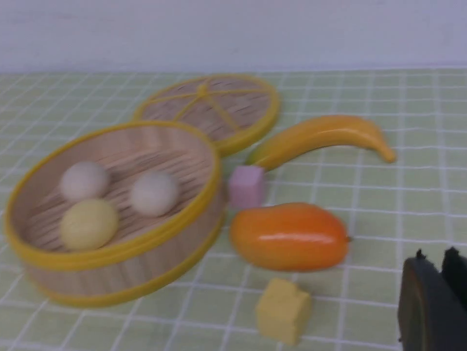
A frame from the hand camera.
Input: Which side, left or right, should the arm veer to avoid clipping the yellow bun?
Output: right
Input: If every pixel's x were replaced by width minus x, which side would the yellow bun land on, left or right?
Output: right
